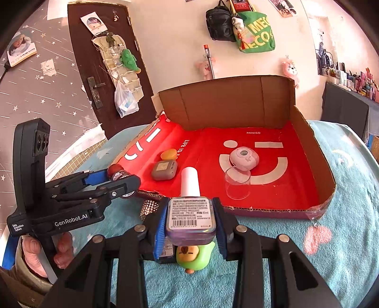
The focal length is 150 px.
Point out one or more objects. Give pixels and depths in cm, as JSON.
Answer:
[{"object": "green toy", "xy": [194, 258], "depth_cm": 12.7}, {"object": "nail polish bottle", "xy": [190, 213], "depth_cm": 9.7}]

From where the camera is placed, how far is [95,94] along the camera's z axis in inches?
31.47

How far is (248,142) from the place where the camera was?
0.311 m

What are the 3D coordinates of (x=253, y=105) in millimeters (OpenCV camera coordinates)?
(154, -145, 308)

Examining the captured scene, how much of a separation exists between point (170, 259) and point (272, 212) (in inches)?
5.00

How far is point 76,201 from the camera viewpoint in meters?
0.095

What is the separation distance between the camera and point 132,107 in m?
1.050

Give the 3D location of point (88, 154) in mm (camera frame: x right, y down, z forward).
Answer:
(-646, -65, 755)

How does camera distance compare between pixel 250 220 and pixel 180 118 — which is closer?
pixel 250 220

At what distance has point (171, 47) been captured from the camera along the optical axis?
1.051 m

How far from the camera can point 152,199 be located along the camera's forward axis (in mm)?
221

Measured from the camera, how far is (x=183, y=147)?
360 millimetres

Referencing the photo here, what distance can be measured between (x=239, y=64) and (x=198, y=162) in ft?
3.981

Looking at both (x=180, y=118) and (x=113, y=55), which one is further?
(x=113, y=55)

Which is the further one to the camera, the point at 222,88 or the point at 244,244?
the point at 222,88

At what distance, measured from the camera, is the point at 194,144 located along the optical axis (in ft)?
1.159

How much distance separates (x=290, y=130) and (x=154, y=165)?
32.1 cm

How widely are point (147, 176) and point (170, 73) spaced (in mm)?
1356
